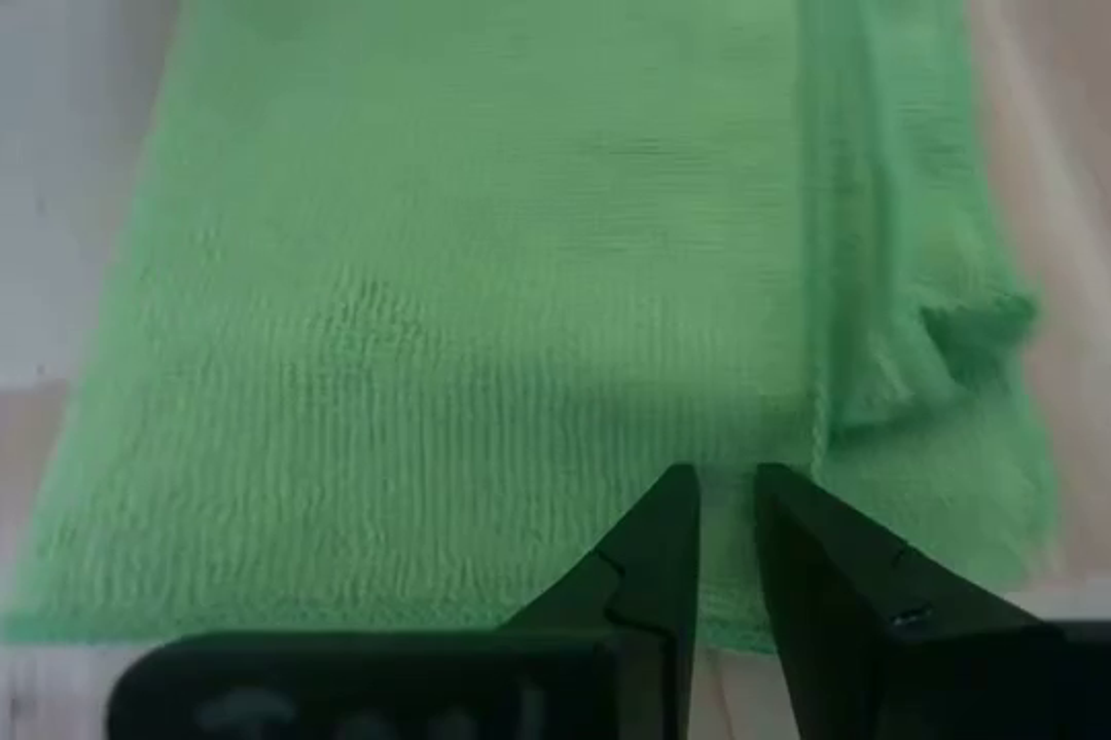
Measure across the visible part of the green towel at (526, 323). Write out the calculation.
Physical span ≈ 17.4 cm
Edge pixels: (101, 323), (1029, 323)
Span in pixels = 1029 - 101 = 928 px
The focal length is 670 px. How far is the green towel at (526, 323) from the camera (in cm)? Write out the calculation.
Distance = focal length × physical span / span in pixels = 670 × 17.4 / 928 = 12.6 cm
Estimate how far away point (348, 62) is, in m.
0.138
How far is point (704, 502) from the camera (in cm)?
11.1
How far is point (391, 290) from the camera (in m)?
0.123
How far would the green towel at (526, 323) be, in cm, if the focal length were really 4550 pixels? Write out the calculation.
Distance = focal length × physical span / span in pixels = 4550 × 17.4 / 928 = 85.3 cm
